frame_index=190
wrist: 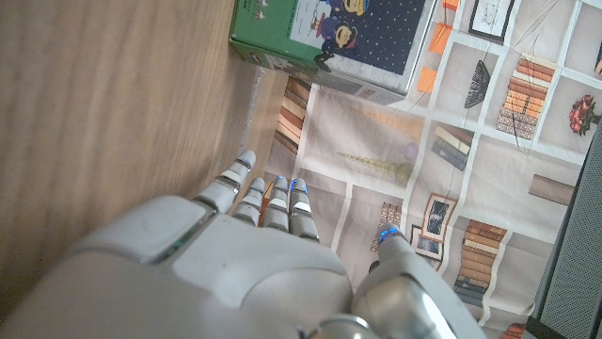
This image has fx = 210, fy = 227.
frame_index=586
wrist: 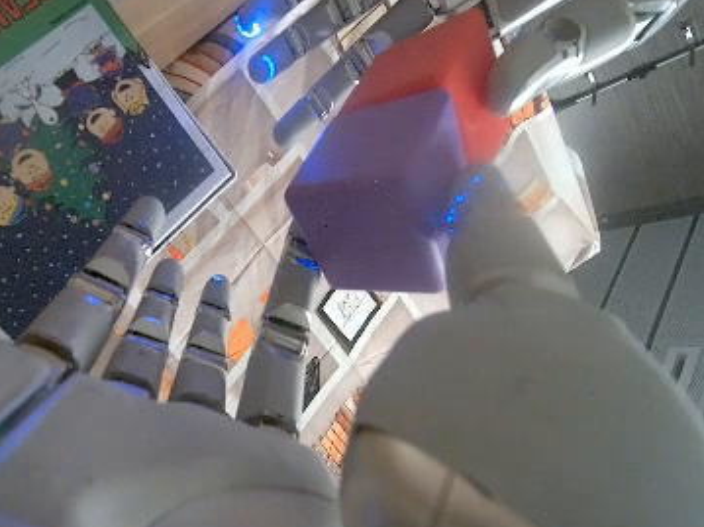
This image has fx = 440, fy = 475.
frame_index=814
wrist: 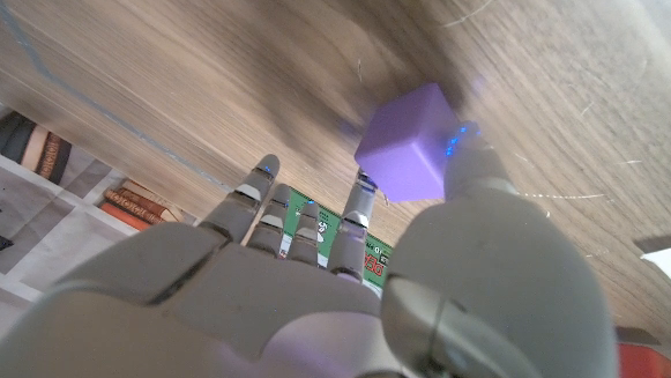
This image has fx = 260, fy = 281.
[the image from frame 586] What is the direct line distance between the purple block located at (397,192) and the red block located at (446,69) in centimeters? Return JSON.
{"result_cm": 4.7}
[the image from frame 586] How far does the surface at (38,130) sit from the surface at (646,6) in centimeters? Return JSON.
{"result_cm": 24.5}
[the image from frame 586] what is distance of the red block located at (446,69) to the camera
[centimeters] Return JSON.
{"result_cm": 14.6}
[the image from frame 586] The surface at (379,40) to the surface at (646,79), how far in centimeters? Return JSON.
{"result_cm": 196.2}
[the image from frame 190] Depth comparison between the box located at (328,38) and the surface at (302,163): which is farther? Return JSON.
{"result": "surface at (302,163)"}
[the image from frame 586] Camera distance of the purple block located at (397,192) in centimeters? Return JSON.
{"result_cm": 12.2}
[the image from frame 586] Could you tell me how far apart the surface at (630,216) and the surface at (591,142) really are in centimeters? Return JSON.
{"result_cm": 42.1}
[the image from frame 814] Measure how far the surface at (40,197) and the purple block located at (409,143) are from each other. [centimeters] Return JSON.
{"result_cm": 68.4}
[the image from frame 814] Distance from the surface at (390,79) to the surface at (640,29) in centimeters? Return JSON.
{"result_cm": 9.5}
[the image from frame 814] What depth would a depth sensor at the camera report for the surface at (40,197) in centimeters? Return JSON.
{"result_cm": 48.1}
